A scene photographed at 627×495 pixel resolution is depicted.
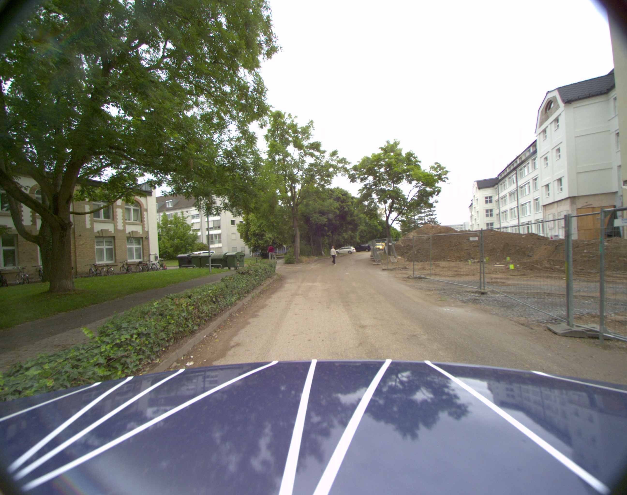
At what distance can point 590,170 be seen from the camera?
82.8 ft

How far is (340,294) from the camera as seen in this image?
801cm

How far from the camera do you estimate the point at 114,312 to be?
5878 mm

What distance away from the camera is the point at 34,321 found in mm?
5234

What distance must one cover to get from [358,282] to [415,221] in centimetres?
7324

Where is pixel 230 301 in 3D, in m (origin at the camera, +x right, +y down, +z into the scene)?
(-2.19, 1.34, 5.69)

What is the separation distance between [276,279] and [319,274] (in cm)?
296

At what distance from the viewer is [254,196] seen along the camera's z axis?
700 centimetres

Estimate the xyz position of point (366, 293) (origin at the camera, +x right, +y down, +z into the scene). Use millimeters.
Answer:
(1934, 1604, 8188)

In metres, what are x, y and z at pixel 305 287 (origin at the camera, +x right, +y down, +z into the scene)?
(-0.42, 1.63, 9.59)

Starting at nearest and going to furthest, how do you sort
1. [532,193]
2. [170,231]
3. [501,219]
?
[170,231] < [532,193] < [501,219]

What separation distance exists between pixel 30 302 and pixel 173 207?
5544 centimetres

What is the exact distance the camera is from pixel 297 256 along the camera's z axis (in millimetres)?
21277

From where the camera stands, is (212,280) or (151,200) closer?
(212,280)

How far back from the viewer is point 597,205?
25296 mm

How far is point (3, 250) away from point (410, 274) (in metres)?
25.2

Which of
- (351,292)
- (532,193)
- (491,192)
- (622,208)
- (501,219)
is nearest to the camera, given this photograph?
(351,292)

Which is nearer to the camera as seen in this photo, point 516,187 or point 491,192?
point 516,187

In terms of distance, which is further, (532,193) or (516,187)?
(516,187)

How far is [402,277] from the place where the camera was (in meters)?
11.5

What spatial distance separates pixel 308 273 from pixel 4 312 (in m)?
11.8

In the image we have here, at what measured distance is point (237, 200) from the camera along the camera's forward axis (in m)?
6.12

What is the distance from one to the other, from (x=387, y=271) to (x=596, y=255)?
9656mm
